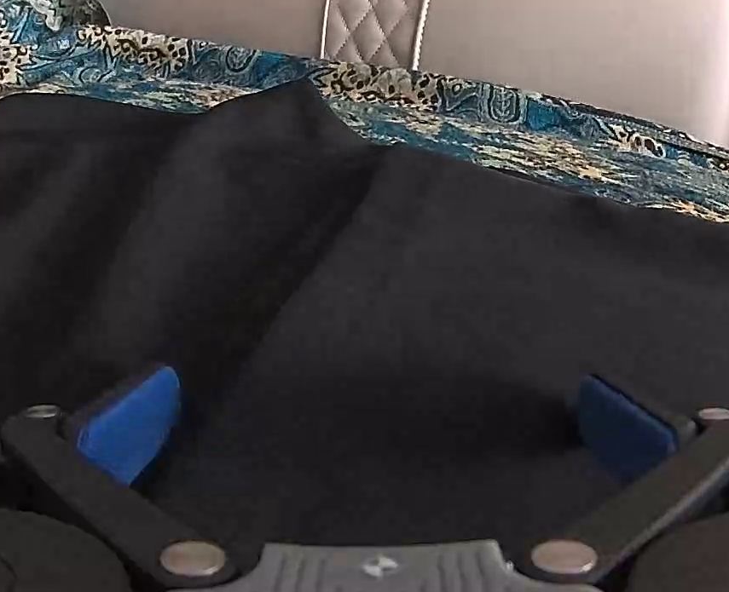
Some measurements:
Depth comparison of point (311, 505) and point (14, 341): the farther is point (14, 341).
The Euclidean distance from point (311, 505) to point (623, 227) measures 5 in.
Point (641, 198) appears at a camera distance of 11 in.
